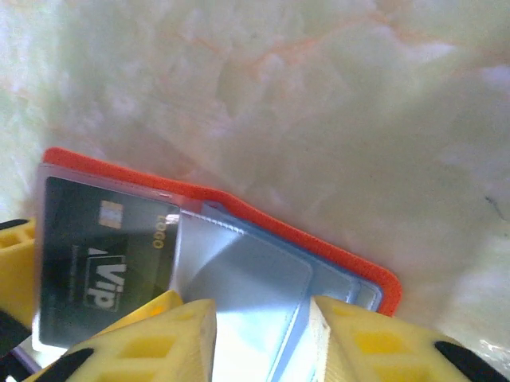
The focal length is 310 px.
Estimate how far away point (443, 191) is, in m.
0.09
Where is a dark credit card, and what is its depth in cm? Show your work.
Position in the image: (110, 240)
Opposite edges: (42, 260), (169, 275)
Apparent size = sqrt((169 - 42)**2 + (275 - 260)**2) = 128 px
True size ~ 5.5 cm
Distance from the camera = focal length * true size / apparent size = 310 * 5.5 / 128 = 13.3 cm
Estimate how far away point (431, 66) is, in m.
0.08
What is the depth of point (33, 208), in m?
0.21
